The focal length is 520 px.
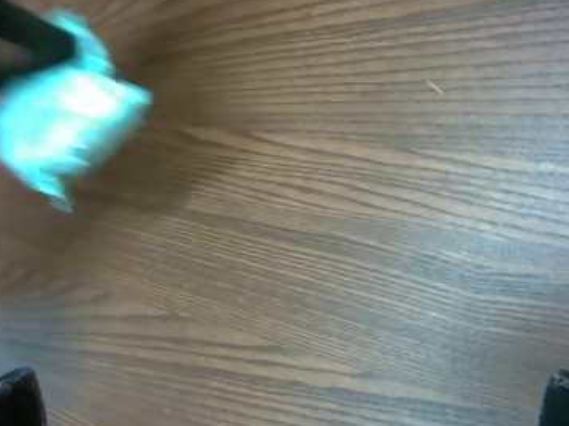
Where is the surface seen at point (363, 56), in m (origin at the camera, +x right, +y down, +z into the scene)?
(0.061, -0.121, 0.394)

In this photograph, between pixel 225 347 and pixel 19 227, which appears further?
pixel 19 227

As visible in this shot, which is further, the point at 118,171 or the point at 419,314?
the point at 118,171

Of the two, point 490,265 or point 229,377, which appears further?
point 229,377

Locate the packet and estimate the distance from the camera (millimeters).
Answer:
(65, 114), 304 millimeters

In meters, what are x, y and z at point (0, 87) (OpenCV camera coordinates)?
(-0.154, -0.068, 0.278)

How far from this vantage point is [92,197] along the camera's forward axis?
50.1cm

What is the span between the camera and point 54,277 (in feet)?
1.685

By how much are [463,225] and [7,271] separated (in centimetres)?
46.2

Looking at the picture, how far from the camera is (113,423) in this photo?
46.5 centimetres

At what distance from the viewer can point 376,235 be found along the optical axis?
377 millimetres

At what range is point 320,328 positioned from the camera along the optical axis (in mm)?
389

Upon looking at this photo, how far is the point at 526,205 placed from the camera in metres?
0.335

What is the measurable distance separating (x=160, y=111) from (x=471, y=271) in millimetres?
304

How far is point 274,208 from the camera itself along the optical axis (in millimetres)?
415

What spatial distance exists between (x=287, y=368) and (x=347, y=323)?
0.061m

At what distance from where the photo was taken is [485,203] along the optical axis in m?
0.347

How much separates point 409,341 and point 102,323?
28.6 centimetres
